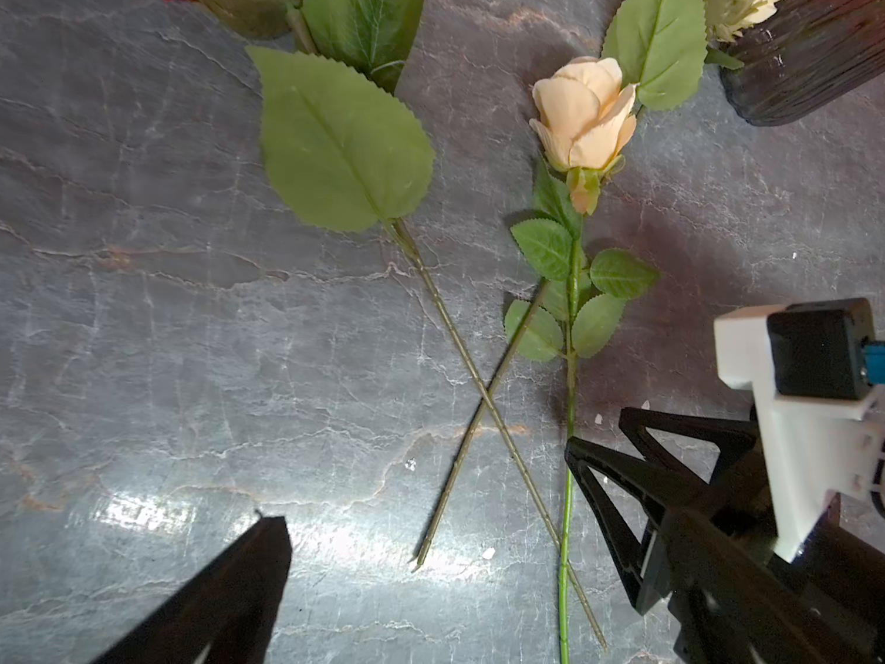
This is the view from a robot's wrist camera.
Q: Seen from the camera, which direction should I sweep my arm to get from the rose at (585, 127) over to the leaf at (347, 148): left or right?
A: Left
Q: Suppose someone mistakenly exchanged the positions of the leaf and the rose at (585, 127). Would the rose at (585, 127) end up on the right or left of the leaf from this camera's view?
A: Left
